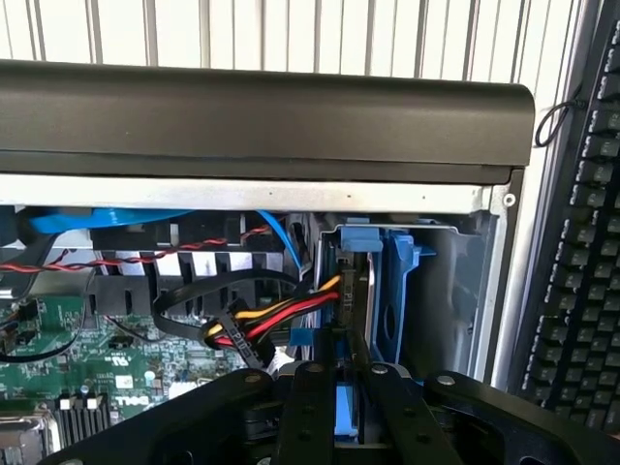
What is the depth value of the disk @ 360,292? 17.0 cm
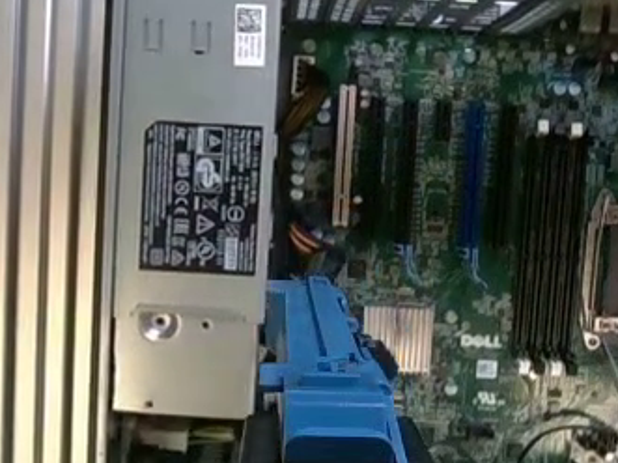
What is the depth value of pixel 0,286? 48.2 cm
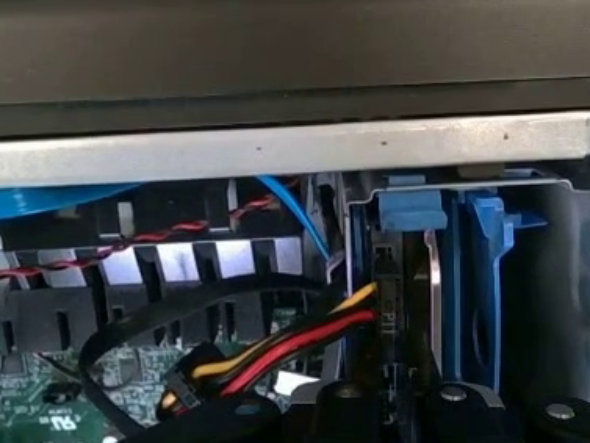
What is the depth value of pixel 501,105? 13.6 cm
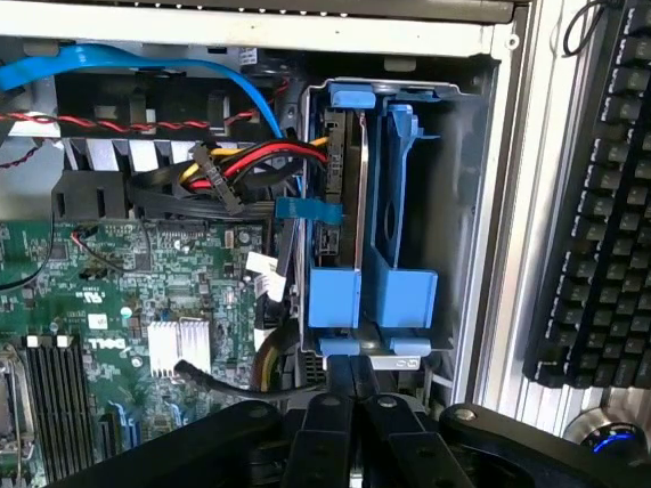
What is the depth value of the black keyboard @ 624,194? 32.9 cm
